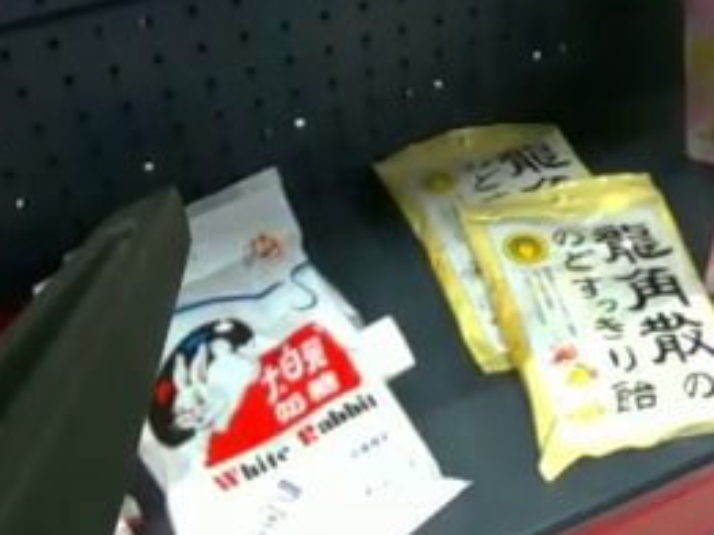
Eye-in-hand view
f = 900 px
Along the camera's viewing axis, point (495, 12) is 57.2 cm out.
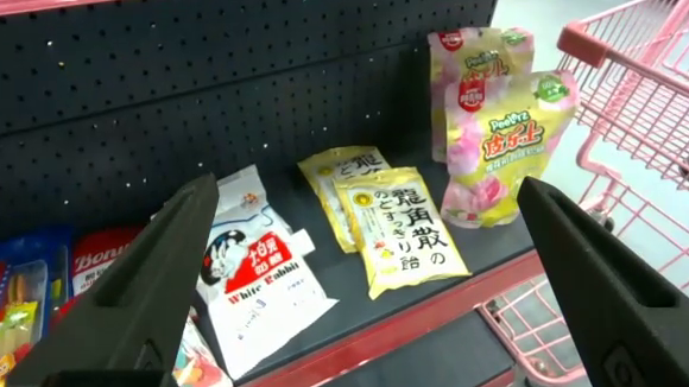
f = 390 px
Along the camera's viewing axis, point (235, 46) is 46.9 cm out.
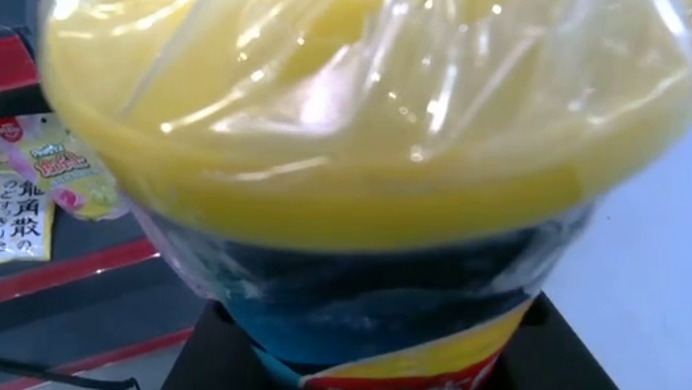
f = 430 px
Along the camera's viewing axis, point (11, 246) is 67.9 cm out.
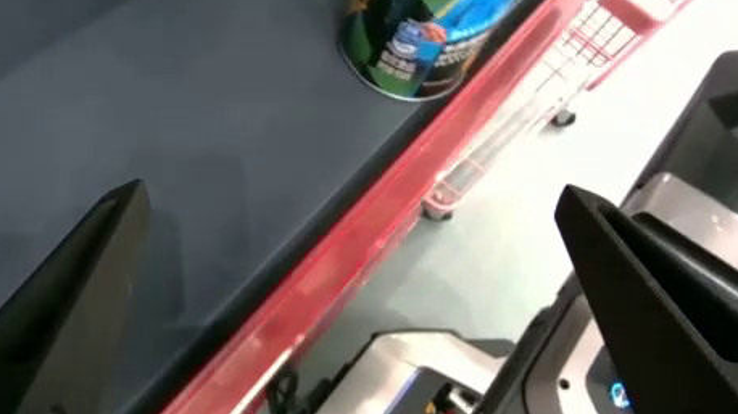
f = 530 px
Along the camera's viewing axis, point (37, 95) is 21.2 cm out.
